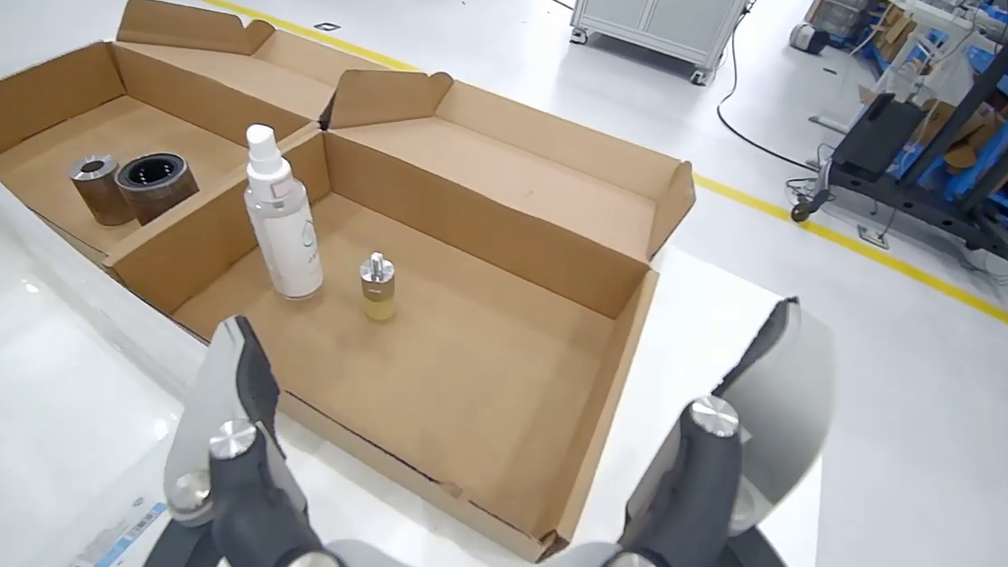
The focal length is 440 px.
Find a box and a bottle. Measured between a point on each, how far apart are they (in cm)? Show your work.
Box: pixel (612, 372), depth ~ 27.7 cm
Bottle: pixel (282, 226), depth ~ 30.0 cm
Gap in the image plane ~ 24.2 cm
Depth gap = 30.0 - 27.7 = 2.3 cm
Total distance = sqrt(gap in the image plane**2 + depth gap**2) = sqrt(24.2**2 + 2.3**2) = 24.3 cm
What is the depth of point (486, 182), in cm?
39.7
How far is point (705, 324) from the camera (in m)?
0.396
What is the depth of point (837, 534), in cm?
86.4
